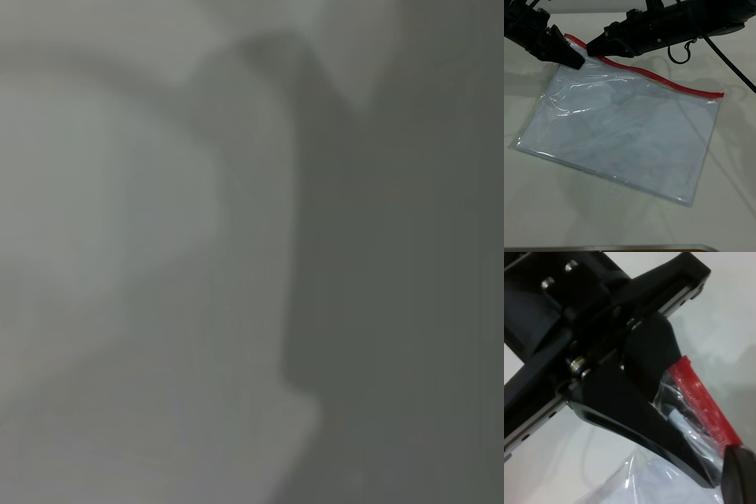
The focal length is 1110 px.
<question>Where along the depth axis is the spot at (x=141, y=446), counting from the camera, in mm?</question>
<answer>189 millimeters</answer>
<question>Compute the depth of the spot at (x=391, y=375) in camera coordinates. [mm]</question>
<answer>206 millimeters</answer>
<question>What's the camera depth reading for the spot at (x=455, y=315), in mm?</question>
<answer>214 millimeters</answer>
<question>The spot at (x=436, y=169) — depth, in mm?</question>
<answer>224 millimeters</answer>
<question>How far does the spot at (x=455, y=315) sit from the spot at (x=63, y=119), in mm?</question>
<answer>83 millimeters</answer>
